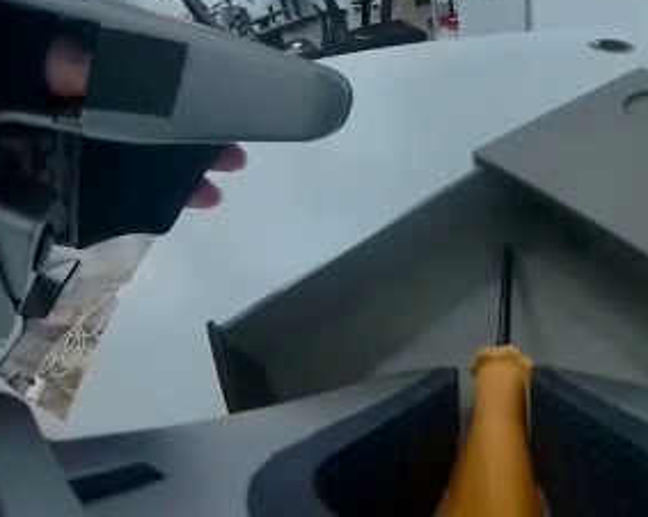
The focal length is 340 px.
Operator: How much more remote from the camera is the thin dark shaft at column 507, row 296 than the point at column 294, row 136?
Robot: The thin dark shaft at column 507, row 296 is 3.1 cm farther back.
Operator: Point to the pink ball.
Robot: I can't tell, because I don't see any pink ball.
Operator: The point at column 243, row 323 — depth?
Robot: Close to 15.8 cm.
